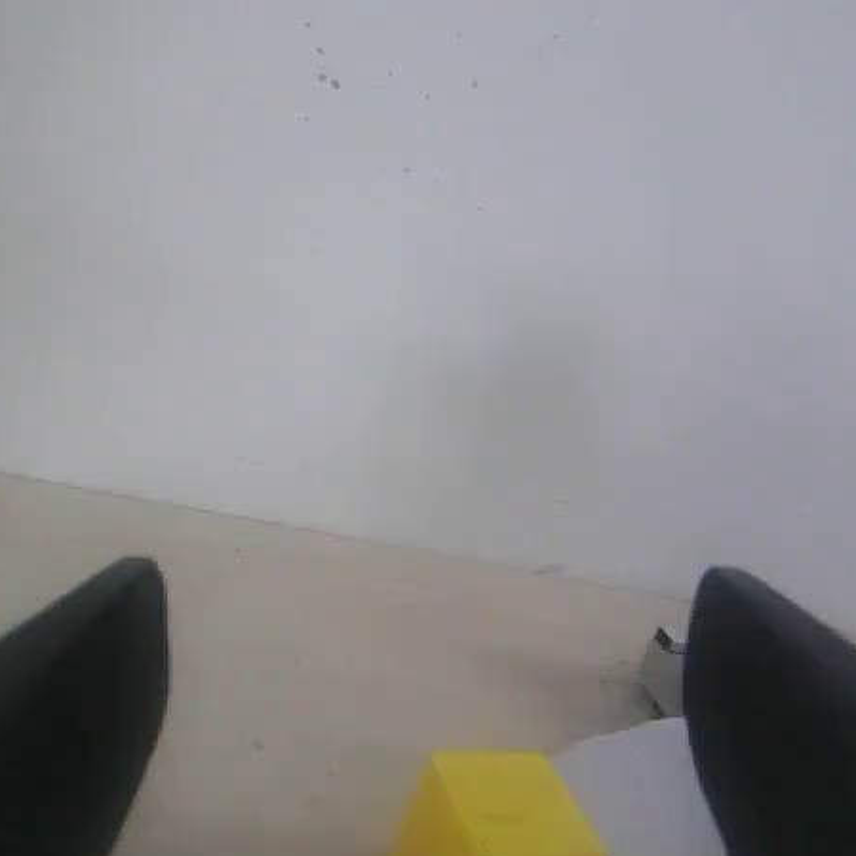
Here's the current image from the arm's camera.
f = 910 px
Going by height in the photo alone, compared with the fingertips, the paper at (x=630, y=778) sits lower.
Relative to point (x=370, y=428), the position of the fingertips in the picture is lower.
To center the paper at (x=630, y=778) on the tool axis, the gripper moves 11 cm right and 30 cm down.
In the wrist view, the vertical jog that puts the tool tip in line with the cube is 22 cm down.
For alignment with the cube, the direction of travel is right.
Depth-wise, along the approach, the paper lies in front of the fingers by 30 cm.
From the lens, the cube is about 37 cm away.
